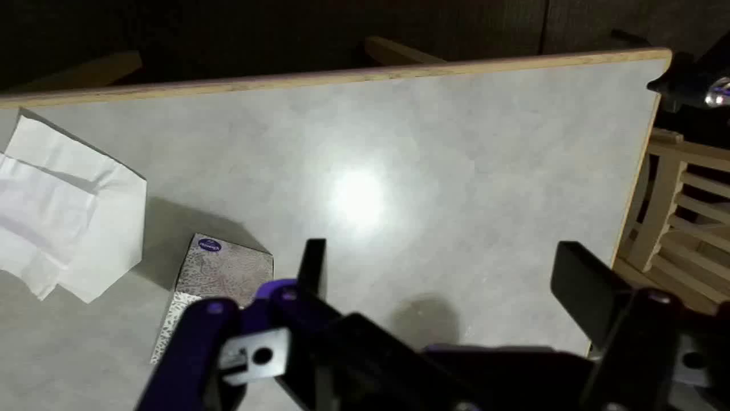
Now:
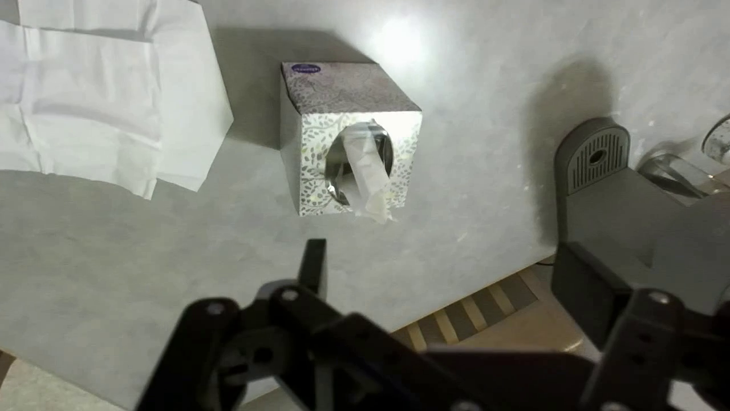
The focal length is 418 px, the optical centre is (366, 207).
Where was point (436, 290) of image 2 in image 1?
out of view
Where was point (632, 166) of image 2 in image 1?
hidden
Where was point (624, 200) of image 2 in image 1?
out of view
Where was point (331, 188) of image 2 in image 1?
hidden
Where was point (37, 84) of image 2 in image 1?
out of view
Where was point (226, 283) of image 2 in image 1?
[81, 387]
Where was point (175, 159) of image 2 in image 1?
[78, 276]
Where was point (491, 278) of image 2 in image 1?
out of view
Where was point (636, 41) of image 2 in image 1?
[481, 296]
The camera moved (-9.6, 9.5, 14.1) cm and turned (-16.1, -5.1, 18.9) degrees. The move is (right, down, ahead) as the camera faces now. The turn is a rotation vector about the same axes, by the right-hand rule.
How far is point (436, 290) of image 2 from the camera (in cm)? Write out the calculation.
In image 1: out of view, so can't triangulate
Depth ≈ 77.7 cm
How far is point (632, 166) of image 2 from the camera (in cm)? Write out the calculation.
In image 1: hidden, so can't triangulate
Depth ≈ 72.2 cm
